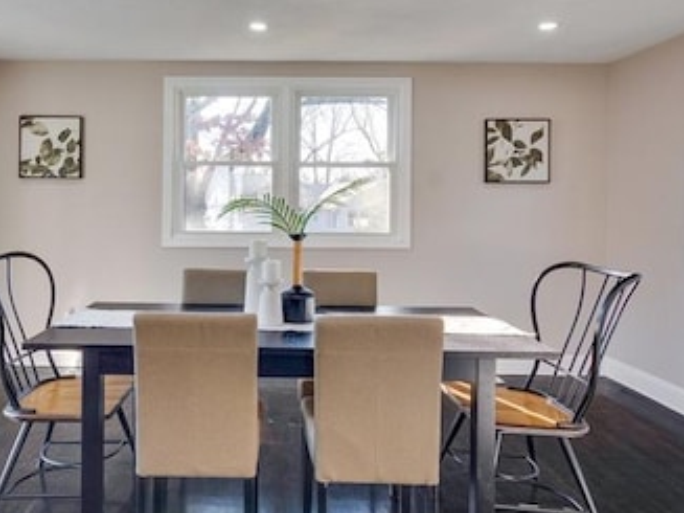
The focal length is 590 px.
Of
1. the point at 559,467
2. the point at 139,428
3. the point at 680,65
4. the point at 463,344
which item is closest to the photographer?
the point at 139,428

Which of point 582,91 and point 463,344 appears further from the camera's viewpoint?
point 582,91

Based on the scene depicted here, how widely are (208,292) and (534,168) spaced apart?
2.86 metres

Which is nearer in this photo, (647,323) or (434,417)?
(434,417)

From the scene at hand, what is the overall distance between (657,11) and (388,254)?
2274mm

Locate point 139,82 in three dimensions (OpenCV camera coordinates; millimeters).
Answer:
(-1555, -1325, 4214)

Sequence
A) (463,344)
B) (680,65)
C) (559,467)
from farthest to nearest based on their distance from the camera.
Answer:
(680,65), (559,467), (463,344)

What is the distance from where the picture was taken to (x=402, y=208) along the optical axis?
15.1 feet

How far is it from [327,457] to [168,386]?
58 cm

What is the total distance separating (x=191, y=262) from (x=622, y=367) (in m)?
3.23

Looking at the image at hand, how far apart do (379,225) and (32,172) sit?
8.84 feet

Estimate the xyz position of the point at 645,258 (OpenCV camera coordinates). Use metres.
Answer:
(2.05, -0.02, 4.49)

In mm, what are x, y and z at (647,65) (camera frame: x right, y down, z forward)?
(2079, -1348, 4353)

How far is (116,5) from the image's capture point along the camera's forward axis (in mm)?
2951

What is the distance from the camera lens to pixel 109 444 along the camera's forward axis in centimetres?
313

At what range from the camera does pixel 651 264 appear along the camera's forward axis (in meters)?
4.43

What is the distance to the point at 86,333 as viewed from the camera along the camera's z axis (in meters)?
2.22

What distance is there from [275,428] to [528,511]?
4.67ft

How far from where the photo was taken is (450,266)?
4716 millimetres

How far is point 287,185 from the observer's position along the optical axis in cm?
449

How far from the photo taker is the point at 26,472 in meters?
2.79

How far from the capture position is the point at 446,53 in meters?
4.26
